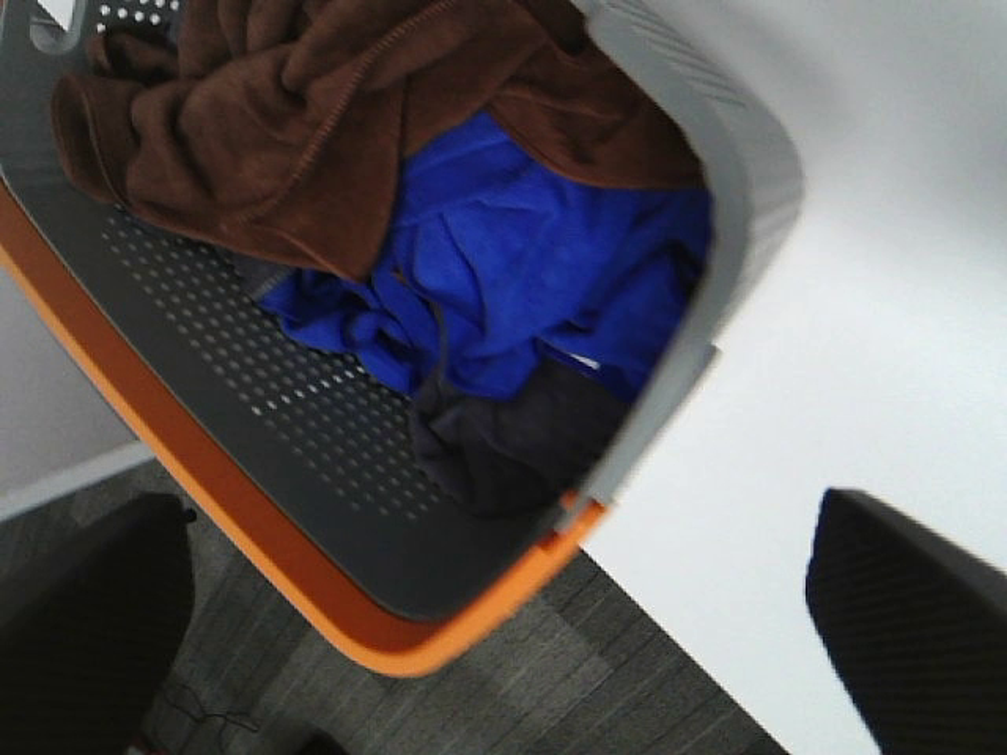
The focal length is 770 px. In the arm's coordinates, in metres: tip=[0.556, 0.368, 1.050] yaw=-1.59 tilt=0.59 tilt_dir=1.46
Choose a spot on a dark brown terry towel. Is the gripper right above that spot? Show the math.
Dark brown terry towel: pixel (301, 126)
Spot straight below the gripper: (859, 245)
Error right in the image ~ -0.238 m
Error up in the image ~ 0.048 m
Image right, in the arm's axes = (cos(yaw), sin(yaw)) = (cos(-1.59), sin(-1.59)) = (-0.019, -1.000)
Image up, in the arm's axes = (-sin(yaw), cos(yaw)) = (1.000, -0.019)
Move = error right * image right + error up * image up = -0.238 * (-0.019, -1.000) + 0.048 * (1.000, -0.019) = (0.053, 0.237) m
Goal = tip + move = (0.556, 0.368) + (0.053, 0.237) = (0.609, 0.605) m
Length of the move = sqrt(0.053**2 + 0.237**2) = 0.243 m
Lined up (within 0.02 m)? 0.243 >= 0.02, so no
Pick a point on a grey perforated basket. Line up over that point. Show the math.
Grey perforated basket: pixel (205, 315)
Spot straight below the gripper: (859, 245)
Error right in the image ~ -0.313 m
Error up in the image ~ -0.057 m
Image right, in the arm's axes = (cos(yaw), sin(yaw)) = (cos(-1.59), sin(-1.59)) = (-0.019, -1.000)
Image up, in the arm's axes = (-sin(yaw), cos(yaw)) = (1.000, -0.019)
Move = error right * image right + error up * image up = -0.313 * (-0.019, -1.000) + (-0.057) * (1.000, -0.019) = (-0.051, 0.314) m
Goal = tip + move = (0.556, 0.368) + (-0.051, 0.314) = (0.505, 0.682) m
Length of the move = sqrt((-0.051)**2 + 0.314**2) = 0.318 m
Lined up already (within 0.02 m)? 0.318 >= 0.02, so no
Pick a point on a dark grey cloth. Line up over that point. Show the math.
Dark grey cloth: pixel (520, 447)
Spot straight below the gripper: (859, 245)
Error right in the image ~ -0.137 m
Error up in the image ~ -0.114 m
Image right, in the arm's axes = (cos(yaw), sin(yaw)) = (cos(-1.59), sin(-1.59)) = (-0.019, -1.000)
Image up, in the arm's axes = (-sin(yaw), cos(yaw)) = (1.000, -0.019)
Move = error right * image right + error up * image up = -0.137 * (-0.019, -1.000) + (-0.114) * (1.000, -0.019) = (-0.111, 0.139) m
Goal = tip + move = (0.556, 0.368) + (-0.111, 0.139) = (0.445, 0.507) m
Length of the move = sqrt((-0.111)**2 + 0.139**2) = 0.178 m
Lined up already (within 0.02 m)? 0.178 >= 0.02, so no
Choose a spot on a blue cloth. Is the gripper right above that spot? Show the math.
Blue cloth: pixel (520, 268)
Spot straight below the gripper: (859, 245)
Error right in the image ~ -0.141 m
Error up in the image ~ -0.016 m
Image right, in the arm's axes = (cos(yaw), sin(yaw)) = (cos(-1.59), sin(-1.59)) = (-0.019, -1.000)
Image up, in the arm's axes = (-sin(yaw), cos(yaw)) = (1.000, -0.019)
Move = error right * image right + error up * image up = -0.141 * (-0.019, -1.000) + (-0.016) * (1.000, -0.019) = (-0.013, 0.141) m
Goal = tip + move = (0.556, 0.368) + (-0.013, 0.141) = (0.543, 0.509) m
Length of the move = sqrt((-0.013)**2 + 0.141**2) = 0.142 m
Lined up (within 0.02 m)? 0.142 >= 0.02, so no
